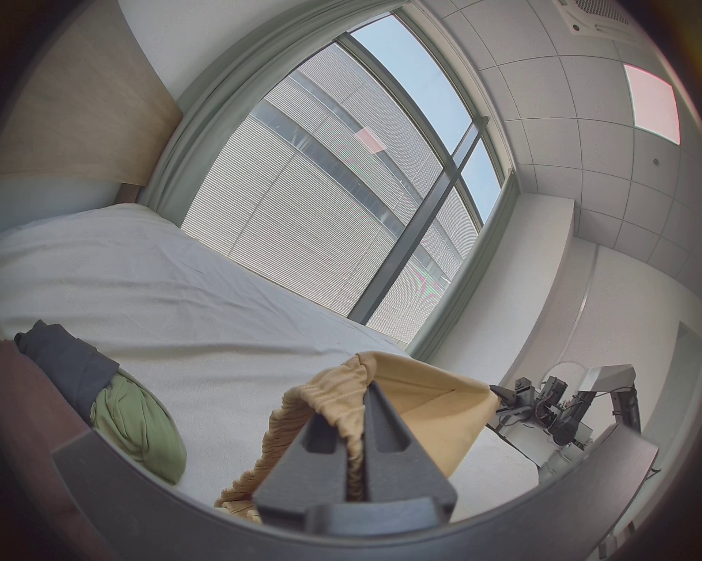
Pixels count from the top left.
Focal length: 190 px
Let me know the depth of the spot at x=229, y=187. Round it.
87 centimetres.
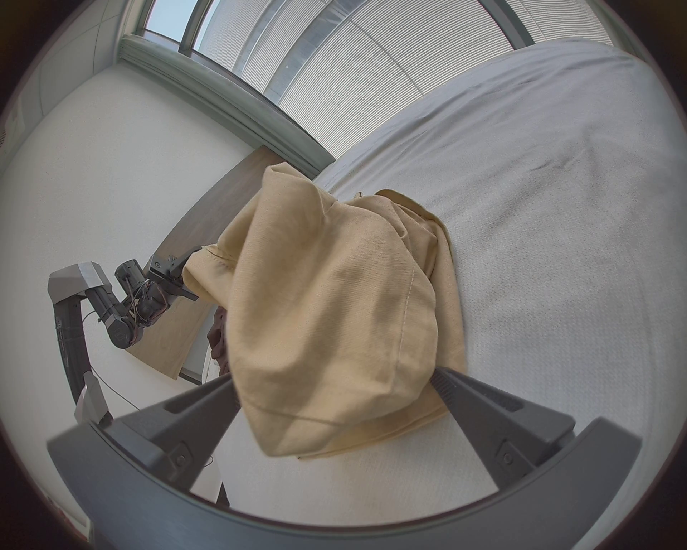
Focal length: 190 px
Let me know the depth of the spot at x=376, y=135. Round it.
71 centimetres.
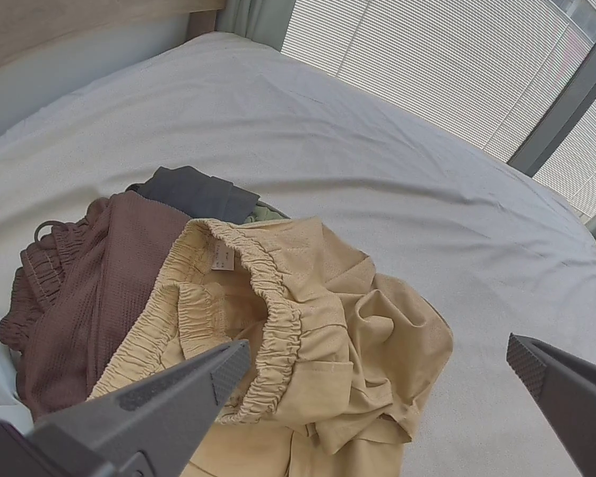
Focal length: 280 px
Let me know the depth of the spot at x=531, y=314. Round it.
41 centimetres.
